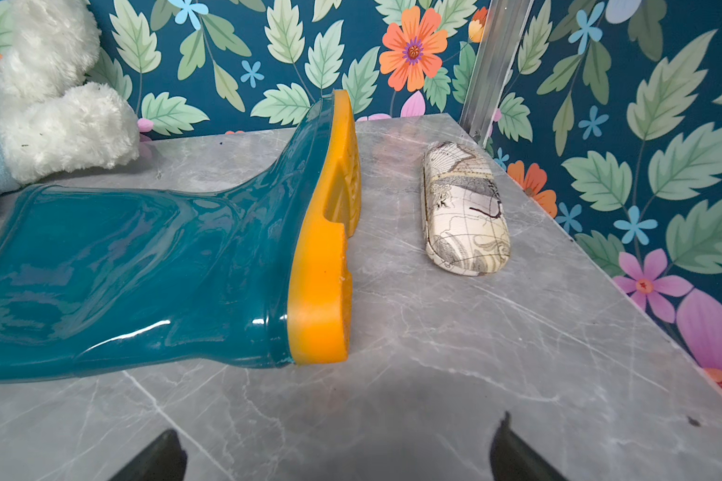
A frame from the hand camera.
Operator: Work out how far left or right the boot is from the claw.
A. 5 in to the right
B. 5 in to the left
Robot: B
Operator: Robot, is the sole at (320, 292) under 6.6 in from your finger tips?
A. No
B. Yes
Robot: B
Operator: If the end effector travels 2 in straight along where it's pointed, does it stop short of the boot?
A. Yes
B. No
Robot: A
